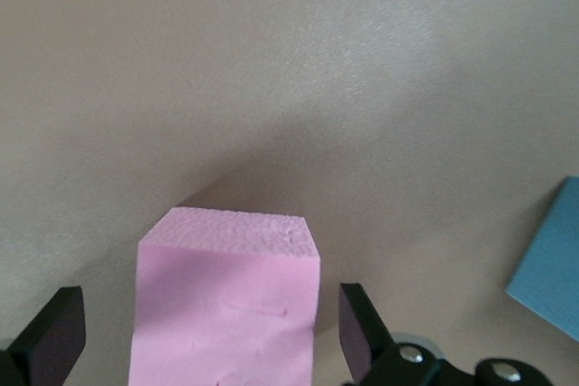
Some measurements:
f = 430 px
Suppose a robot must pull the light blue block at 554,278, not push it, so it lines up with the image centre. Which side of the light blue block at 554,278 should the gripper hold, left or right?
left
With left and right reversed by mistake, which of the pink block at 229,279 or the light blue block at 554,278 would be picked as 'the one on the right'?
the pink block
